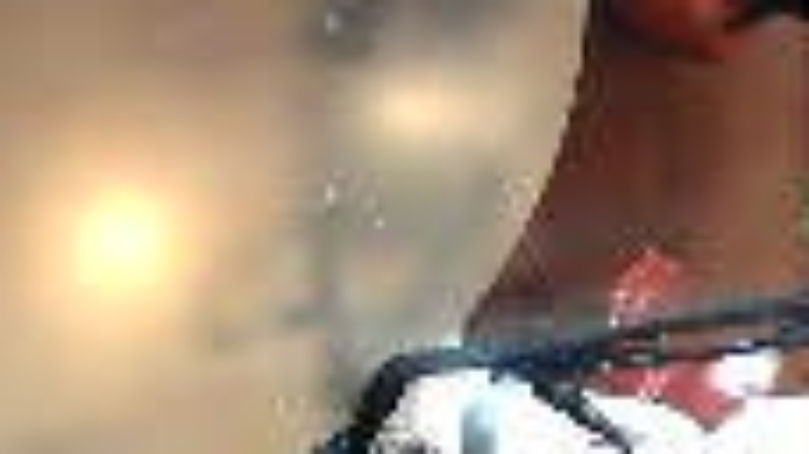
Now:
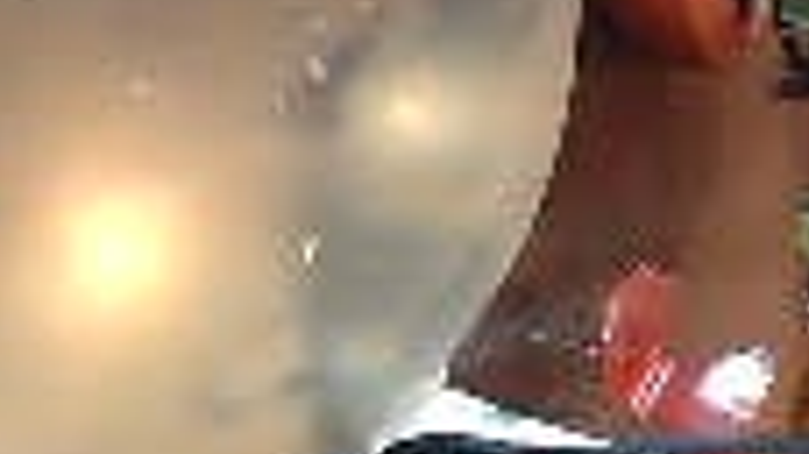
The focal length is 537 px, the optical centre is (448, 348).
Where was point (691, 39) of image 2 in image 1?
[694, 33]
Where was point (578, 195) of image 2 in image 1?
[582, 191]
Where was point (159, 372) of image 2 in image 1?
[170, 315]
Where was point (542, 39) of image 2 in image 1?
[550, 6]
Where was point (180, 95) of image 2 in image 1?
[198, 40]
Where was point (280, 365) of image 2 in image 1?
[285, 305]
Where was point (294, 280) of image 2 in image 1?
[303, 222]
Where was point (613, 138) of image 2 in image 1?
[616, 134]
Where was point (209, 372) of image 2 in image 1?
[220, 317]
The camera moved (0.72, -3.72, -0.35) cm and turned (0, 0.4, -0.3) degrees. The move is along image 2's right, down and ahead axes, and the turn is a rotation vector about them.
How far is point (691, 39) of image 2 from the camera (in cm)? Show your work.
Match in image 1: (694, 33)
Lens distortion: too large to triangulate
Depth by eye ≈ 154.2 cm
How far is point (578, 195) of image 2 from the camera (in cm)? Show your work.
Match in image 1: (582, 191)
Lens distortion: small
Corrected for the turn = (582, 191) rotated by (0, -0.4, 0.3) degrees = (579, 192)
Disparity in y = 192 − 195 = -3 px, too small to triangulate
Depth by eye ≈ 189.8 cm
